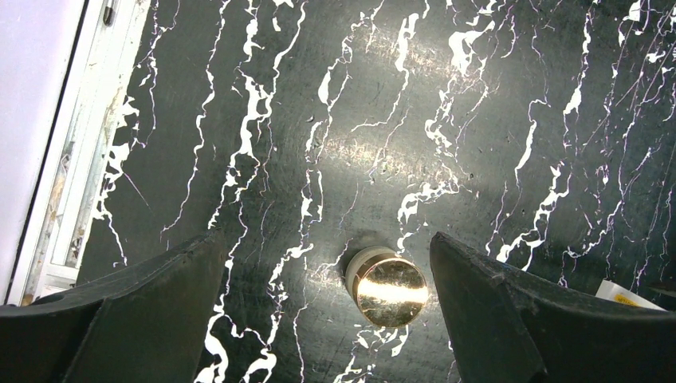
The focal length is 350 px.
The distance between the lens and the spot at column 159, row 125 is 11 in.
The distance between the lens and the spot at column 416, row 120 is 12 in.
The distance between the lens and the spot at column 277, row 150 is 11 in.
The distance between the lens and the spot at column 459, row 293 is 4 in.
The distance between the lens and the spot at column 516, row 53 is 12 in.
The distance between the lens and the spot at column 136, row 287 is 3 in.
